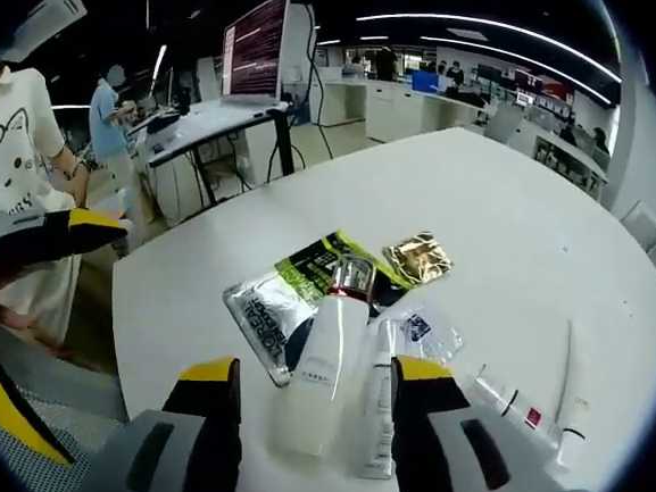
Compared with the surface at (148, 213), is the surface at (299, 325) closer to the camera? Return JSON.
Answer:
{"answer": true}
How far off is the surface at (378, 73) from whoever took this picture, in feet? No need to be exact. Return JSON.
Answer:
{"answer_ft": 12}
Is the surface at (488, 93) at a shallower depth than the surface at (273, 221)? Return JSON.
Answer:
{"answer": false}
camera to the surface at (322, 116) distance pls
Use feet. No need to be exact. Return JSON.
Answer:
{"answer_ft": 11}
How far is the surface at (488, 93) located from the surface at (273, 221), in feet? No need to be exact. Return JSON.
Answer:
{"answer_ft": 20}
I'm wondering how far the surface at (175, 121) is from the surface at (148, 213). Use feet. No need to be exact. Return JSON.
Answer:
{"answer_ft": 6}
Roughly how far is the surface at (322, 116) from the surface at (299, 325) in the actual scene, in feet? No need to be exact. Return JSON.
Answer:
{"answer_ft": 12}
